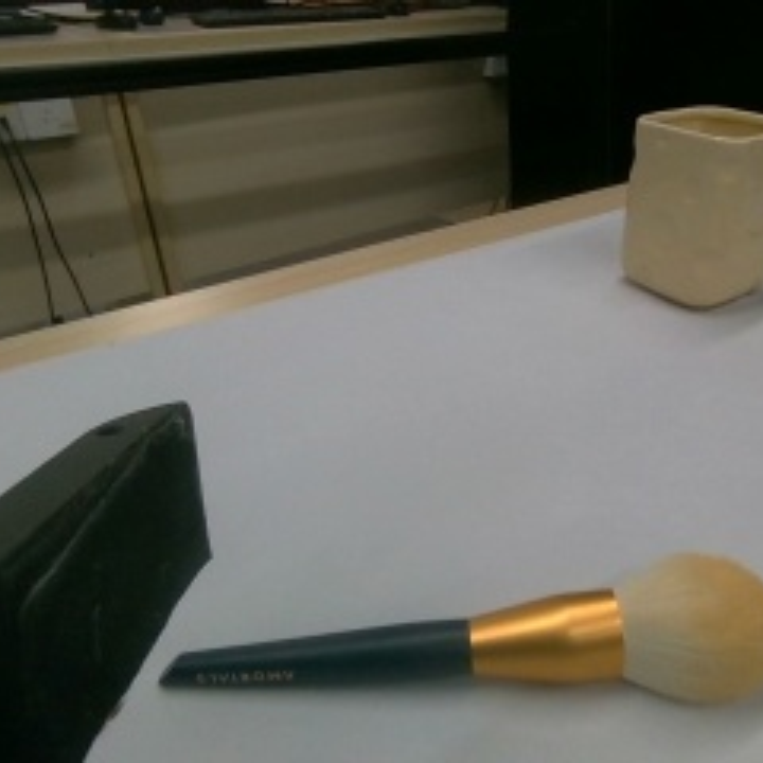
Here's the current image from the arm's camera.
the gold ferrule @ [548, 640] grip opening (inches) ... 1.0
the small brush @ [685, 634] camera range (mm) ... 198
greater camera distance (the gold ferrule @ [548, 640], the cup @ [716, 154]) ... cup
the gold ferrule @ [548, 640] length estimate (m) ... 0.045
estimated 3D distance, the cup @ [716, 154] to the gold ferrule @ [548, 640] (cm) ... 29.8
